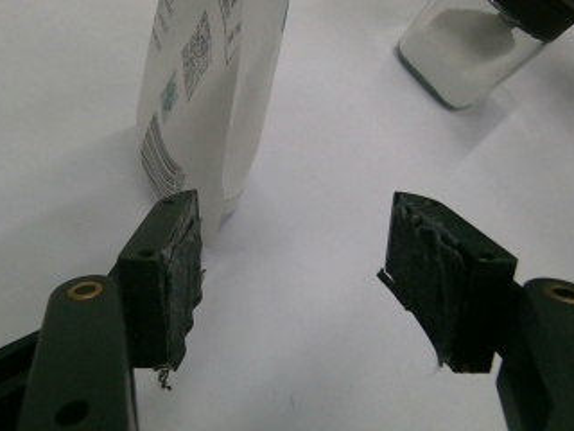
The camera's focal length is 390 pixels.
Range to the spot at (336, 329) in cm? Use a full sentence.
The distance between the lens and the spot at (336, 329) is 16.6 cm.
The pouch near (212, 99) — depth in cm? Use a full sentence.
The z-distance from the camera to the pouch near (212, 99) is 9.7 cm.
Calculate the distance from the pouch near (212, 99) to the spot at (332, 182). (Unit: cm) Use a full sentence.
A straight line from the pouch near (212, 99) to the spot at (332, 182) would be 11.8 cm long.
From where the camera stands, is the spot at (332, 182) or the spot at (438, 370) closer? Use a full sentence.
Between the spot at (332, 182) and the spot at (438, 370), the one closer to the camera is the spot at (438, 370).
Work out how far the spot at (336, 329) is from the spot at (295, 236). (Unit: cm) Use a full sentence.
Measured point to point, the spot at (336, 329) and the spot at (295, 236) are 4.4 cm apart.
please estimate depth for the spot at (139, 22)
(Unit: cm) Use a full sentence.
The camera is separated from the spot at (139, 22) by 20.2 cm.
